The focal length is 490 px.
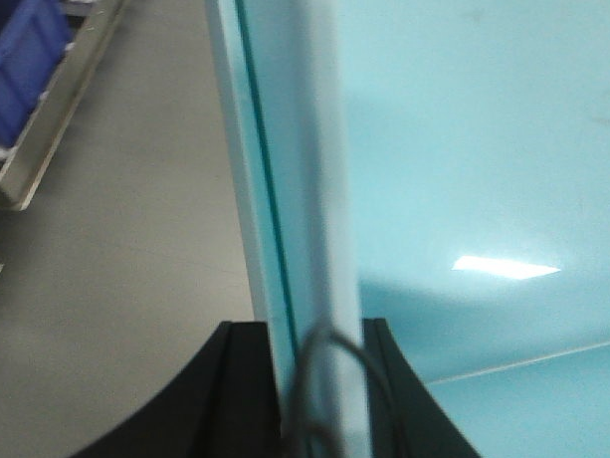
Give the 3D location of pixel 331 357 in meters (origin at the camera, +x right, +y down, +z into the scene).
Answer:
(0.004, 0.021, 0.081)

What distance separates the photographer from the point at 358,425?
77mm

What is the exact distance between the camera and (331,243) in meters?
0.069

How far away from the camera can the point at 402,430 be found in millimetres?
74

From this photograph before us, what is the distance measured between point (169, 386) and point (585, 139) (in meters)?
0.186

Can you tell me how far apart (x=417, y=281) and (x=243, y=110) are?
118 millimetres

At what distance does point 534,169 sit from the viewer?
18.8 cm

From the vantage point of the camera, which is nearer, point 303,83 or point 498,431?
point 303,83

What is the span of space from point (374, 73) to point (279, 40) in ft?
0.345

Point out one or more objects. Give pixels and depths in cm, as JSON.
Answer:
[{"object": "pale blue bin", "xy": [466, 141], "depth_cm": 17.9}]

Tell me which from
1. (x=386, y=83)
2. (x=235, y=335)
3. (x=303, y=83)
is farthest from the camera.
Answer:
(x=386, y=83)

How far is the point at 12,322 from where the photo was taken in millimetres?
1078

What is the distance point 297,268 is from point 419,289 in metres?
0.125

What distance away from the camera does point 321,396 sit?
80 mm

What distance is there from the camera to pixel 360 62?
0.169 metres

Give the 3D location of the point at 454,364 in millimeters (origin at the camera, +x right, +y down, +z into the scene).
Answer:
(65, 59, 218)

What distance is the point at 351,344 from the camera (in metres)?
0.083

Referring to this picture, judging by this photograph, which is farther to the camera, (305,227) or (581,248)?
(581,248)
